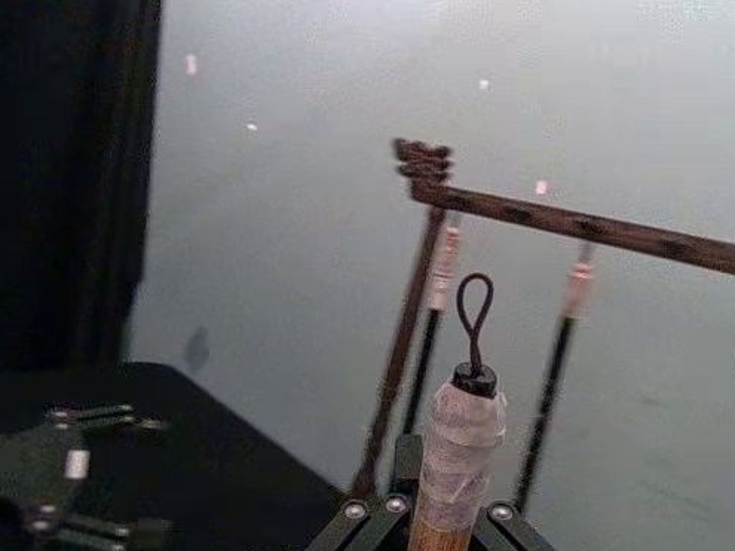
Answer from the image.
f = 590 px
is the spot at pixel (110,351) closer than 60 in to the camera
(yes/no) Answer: Yes.
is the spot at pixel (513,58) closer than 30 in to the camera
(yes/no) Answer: Yes.
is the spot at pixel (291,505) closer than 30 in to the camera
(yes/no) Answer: Yes.
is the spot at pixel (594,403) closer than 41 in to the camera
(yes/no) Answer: Yes.
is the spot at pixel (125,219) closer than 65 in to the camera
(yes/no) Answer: Yes.
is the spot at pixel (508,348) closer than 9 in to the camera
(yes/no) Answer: No.
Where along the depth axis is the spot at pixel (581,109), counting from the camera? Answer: 18.2 in.
